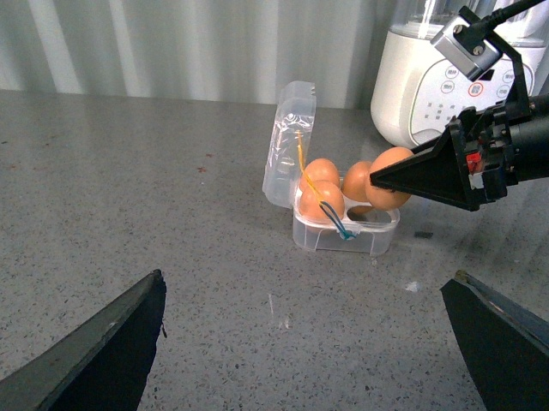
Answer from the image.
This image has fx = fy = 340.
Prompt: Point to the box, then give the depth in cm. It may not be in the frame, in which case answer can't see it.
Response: [340, 238], 32 cm

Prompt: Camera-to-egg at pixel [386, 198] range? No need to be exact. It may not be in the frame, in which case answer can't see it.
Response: I'd say 31 cm.

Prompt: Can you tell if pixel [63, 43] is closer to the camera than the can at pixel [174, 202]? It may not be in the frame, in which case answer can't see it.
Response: can't see it

